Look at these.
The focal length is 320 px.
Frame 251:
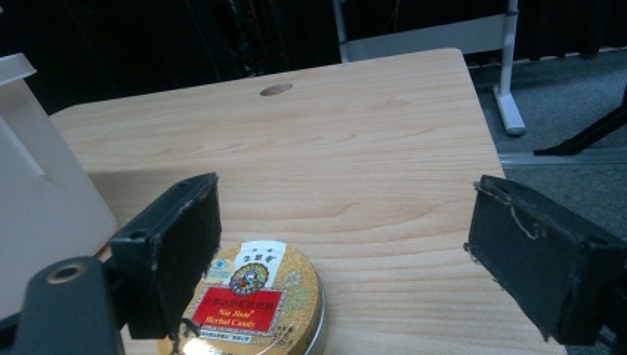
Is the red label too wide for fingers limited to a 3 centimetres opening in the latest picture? Nope.
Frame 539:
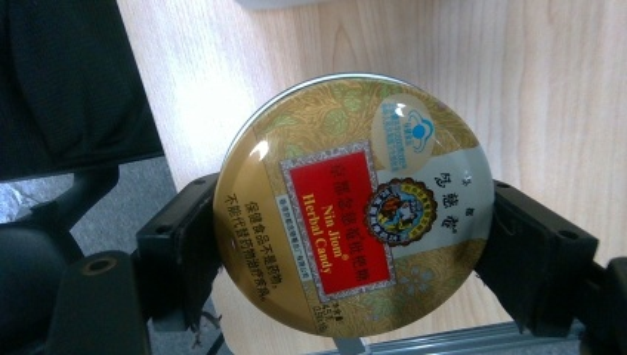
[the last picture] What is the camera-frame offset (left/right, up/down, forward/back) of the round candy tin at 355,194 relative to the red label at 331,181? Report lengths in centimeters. 0.6 to the right, 0.3 down, 0.1 forward
